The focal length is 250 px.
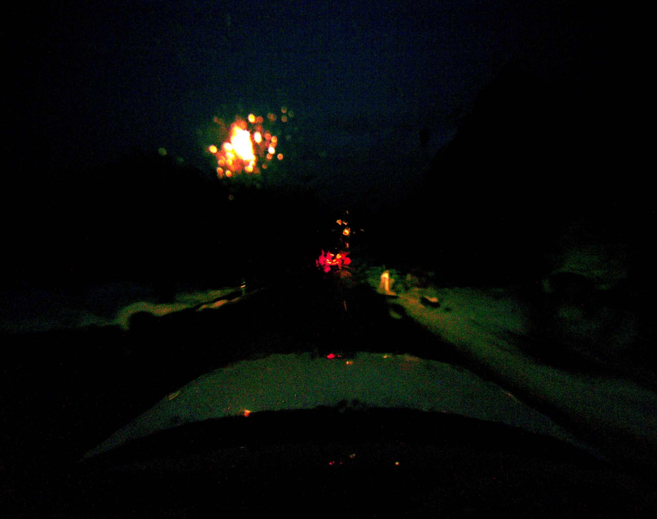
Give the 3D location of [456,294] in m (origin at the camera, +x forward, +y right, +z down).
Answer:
(9.17, 4.60, 1.35)

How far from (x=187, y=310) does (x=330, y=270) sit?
89.9 ft

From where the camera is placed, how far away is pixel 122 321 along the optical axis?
7910 mm

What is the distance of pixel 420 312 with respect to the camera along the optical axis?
6.86m

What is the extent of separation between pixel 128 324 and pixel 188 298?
4542 mm

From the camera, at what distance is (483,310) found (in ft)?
21.1

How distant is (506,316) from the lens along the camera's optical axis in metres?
5.73

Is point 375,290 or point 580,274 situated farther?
point 375,290

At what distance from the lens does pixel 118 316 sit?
8579 millimetres

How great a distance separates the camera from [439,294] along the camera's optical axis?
960 cm

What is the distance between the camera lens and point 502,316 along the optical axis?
226 inches

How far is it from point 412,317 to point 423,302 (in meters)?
1.79

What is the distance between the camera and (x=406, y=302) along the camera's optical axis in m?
8.38

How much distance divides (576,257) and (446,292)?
7.42m

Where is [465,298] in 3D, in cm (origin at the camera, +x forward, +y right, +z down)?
(835, 449, 137)

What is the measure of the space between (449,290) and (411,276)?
2.29m

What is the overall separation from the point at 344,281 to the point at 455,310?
406 inches

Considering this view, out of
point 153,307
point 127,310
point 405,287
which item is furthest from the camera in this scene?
point 405,287

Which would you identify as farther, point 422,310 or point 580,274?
point 422,310

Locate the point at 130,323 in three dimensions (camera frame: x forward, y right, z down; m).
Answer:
(7.93, -6.52, 2.07)

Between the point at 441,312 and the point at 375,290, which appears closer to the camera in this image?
the point at 441,312

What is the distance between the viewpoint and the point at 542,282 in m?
3.56

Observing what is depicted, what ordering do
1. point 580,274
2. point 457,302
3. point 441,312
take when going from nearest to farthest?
point 580,274, point 441,312, point 457,302
